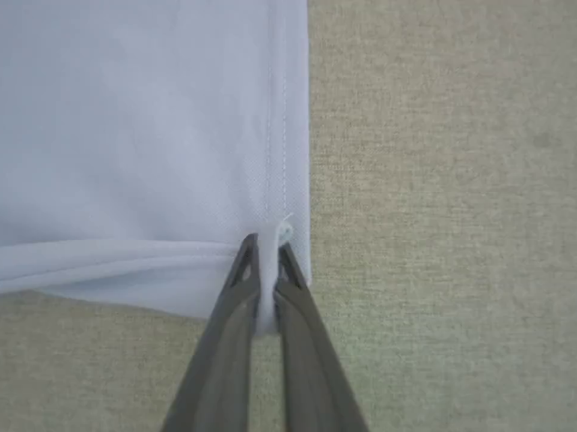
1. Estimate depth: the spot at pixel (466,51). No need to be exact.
approximately 142 mm
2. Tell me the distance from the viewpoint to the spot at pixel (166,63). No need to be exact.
approximately 123 mm
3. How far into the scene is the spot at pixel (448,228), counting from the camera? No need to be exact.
approximately 126 mm
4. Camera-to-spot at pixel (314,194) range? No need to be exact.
approximately 121 mm
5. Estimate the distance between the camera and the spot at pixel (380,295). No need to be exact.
approximately 117 mm
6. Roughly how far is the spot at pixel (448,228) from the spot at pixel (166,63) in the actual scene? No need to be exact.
approximately 137 mm
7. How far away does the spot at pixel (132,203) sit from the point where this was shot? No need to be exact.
approximately 111 mm
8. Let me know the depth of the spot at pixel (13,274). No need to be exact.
approximately 102 mm
